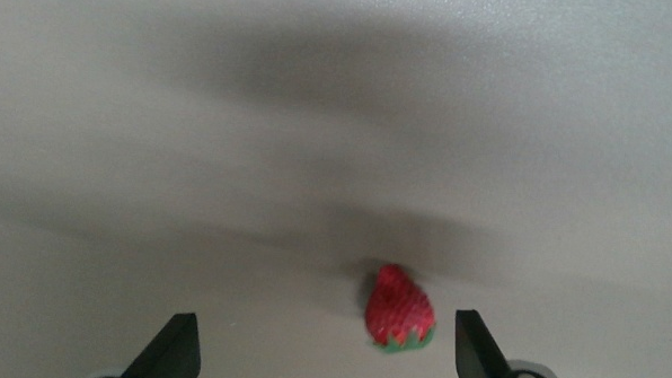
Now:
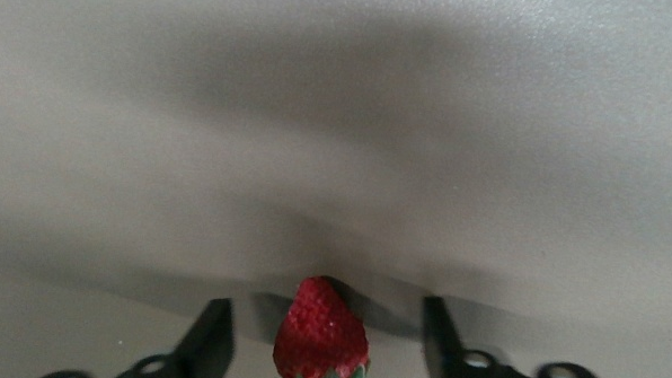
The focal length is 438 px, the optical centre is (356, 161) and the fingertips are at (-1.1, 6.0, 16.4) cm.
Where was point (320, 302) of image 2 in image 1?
[399, 283]
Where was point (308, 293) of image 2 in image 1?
[388, 277]
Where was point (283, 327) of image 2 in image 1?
[372, 303]
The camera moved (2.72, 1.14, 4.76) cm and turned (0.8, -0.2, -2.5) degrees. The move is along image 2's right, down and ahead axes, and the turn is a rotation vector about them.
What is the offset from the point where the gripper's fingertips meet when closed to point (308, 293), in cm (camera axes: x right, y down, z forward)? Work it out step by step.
Same point in image 1: (388, 277)
Lens distortion: small
With the camera's turn undone = (388, 277) rotated by (-0.8, 0.2, 2.5) degrees = (384, 285)
Shift in x = 384 - 308 = 76 px
Pixels from centre = 384 - 356 = 28 px
Depth = (focal length * move right - pixels from centre * move ahead) / shift = (438 * 2.72 - 28 * 4.76) / 76 = (1191.36 - 133.28) / 76 = 1058.08 / 76 = 13.9 cm
Right of the camera = (x - centre x) * depth / focal length = (308 - 356) * 13.9 / 438 = -1.5 cm
Down from the camera = (y - centre y) * depth / focal length = (293 - 161) * 13.9 / 438 = 4.2 cm
From the fingertips = (right, down, depth) - fingertips = (-1.5, 4.2, 13.9) - (-1.1, 6.0, 16.4) = (-0.4, -1.8, -2.5) cm
Between the fingers? no
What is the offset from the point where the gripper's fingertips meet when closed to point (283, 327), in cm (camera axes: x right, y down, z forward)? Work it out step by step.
Same point in image 1: (372, 303)
Lens distortion: small
With the camera's turn undone = (372, 303) rotated by (-0.8, 0.2, 2.5) degrees = (367, 310)
Shift in x = 367 - 283 = 84 px
Pixels from centre = 367 - 356 = 11 px
Depth = (focal length * move right - pixels from centre * move ahead) / shift = (438 * 2.72 - 11 * 4.76) / 84 = (1191.36 - 52.36) / 84 = 1139 / 84 = 13.6 cm
Right of the camera = (x - centre x) * depth / focal length = (283 - 356) * 13.6 / 438 = -2.3 cm
Down from the camera = (y - centre y) * depth / focal length = (327 - 161) * 13.6 / 438 = 5.2 cm
From the fingertips = (right, down, depth) - fingertips = (-2.3, 5.2, 13.6) - (-1.1, 6.0, 16.4) = (-1.2, -0.8, -2.8) cm
Between the fingers? maybe
